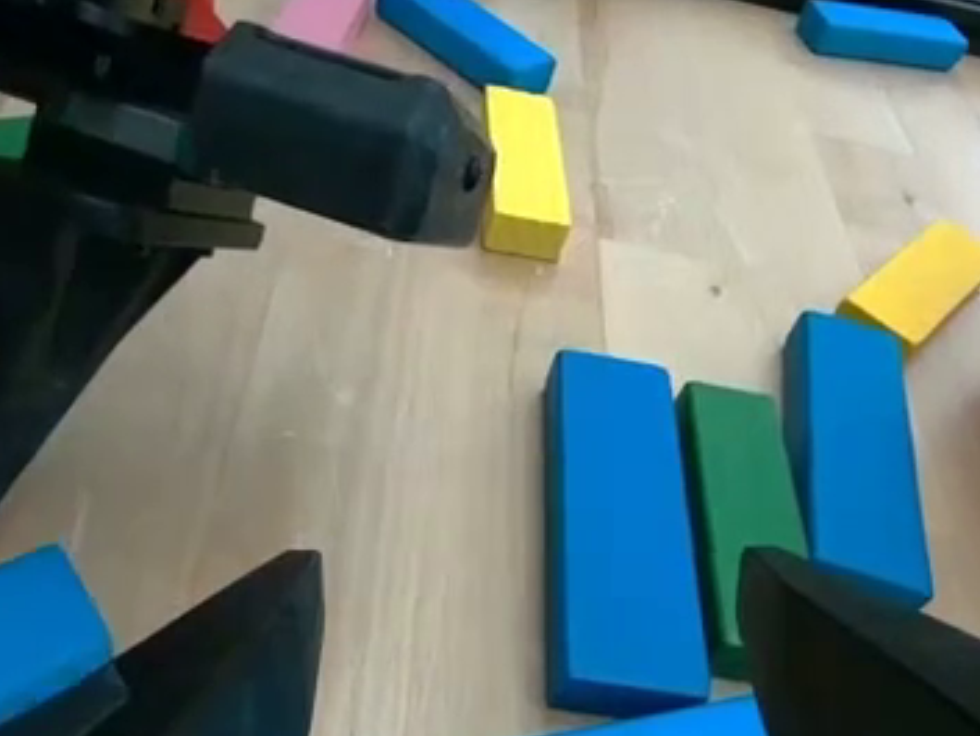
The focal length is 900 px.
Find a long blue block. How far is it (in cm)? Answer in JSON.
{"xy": [623, 592], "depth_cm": 18.6}
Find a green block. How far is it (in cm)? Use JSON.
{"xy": [734, 454], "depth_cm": 21.7}
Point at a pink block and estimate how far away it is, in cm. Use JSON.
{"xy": [320, 18], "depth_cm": 31.4}
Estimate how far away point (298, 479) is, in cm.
20.4
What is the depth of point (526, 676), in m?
0.184
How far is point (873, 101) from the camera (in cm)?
38.9
